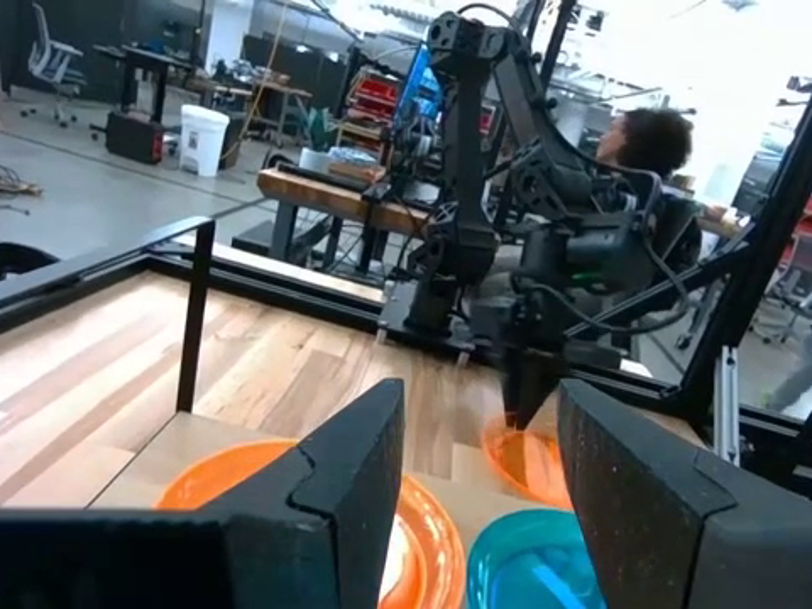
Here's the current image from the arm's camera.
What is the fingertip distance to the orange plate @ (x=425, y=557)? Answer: Around 0.224 m, I'd say.
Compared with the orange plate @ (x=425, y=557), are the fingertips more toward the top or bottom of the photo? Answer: The fingertips are closer to the top edge than the orange plate @ (x=425, y=557).
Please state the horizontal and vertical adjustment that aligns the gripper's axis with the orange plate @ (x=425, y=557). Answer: Move the gripper 0.018 m to the left and 0.175 m down.
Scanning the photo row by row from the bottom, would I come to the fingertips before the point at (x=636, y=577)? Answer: No.
